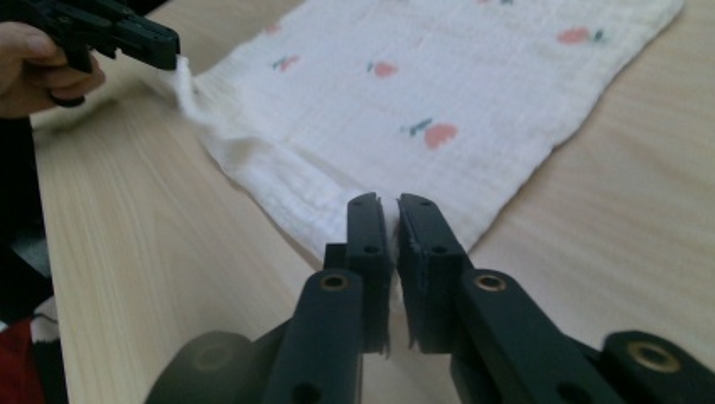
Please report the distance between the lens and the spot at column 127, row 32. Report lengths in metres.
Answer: 0.258
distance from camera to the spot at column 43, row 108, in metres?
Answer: 0.318
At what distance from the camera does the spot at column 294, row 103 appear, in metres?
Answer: 0.247
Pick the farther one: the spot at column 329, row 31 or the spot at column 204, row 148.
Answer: spot at column 329, row 31
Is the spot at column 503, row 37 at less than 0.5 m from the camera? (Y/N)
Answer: Y
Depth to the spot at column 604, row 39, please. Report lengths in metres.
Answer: 0.192
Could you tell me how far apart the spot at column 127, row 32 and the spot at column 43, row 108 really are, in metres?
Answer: 0.133
